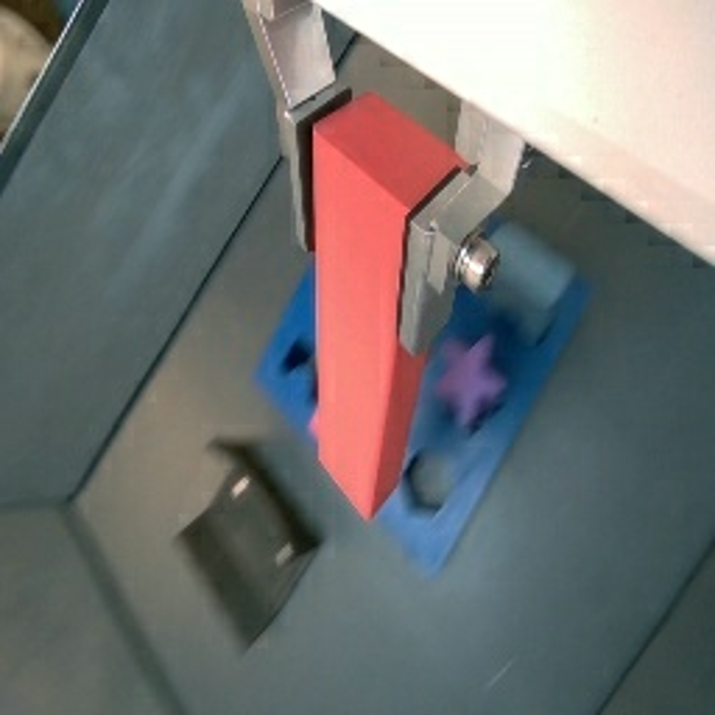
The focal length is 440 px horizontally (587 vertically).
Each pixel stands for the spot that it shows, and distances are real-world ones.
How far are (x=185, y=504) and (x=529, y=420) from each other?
387 millimetres

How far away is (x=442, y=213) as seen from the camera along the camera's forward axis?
110 mm

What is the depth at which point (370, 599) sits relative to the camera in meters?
0.436

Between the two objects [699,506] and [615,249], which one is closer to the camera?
[699,506]

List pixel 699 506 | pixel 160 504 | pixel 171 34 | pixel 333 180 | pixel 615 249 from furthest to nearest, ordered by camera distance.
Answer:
pixel 160 504 > pixel 171 34 > pixel 615 249 > pixel 699 506 > pixel 333 180

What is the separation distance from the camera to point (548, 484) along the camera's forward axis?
1.311ft

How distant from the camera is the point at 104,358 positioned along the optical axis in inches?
20.72

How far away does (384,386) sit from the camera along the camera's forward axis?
16.2 cm

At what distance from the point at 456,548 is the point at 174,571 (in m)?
0.324

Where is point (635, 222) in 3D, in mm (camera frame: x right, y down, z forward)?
(267, -95, 403)

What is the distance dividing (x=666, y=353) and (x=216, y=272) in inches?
18.81

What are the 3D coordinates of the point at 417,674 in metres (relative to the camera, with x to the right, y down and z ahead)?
(0.065, 0.228, 0.414)

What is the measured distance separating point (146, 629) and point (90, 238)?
34.7 centimetres

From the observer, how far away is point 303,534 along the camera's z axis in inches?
16.99

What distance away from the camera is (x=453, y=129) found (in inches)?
18.37

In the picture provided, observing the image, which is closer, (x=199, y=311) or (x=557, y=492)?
(x=557, y=492)

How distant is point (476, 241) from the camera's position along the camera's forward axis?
0.351 ft

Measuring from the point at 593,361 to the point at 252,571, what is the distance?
378 mm

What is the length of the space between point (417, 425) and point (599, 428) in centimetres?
16.5

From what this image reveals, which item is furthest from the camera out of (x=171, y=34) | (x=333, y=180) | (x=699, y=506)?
(x=171, y=34)

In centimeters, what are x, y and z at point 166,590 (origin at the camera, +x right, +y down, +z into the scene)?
(-21.5, 20.6, 50.7)

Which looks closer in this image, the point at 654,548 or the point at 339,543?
the point at 654,548

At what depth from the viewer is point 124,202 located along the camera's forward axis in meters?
0.490
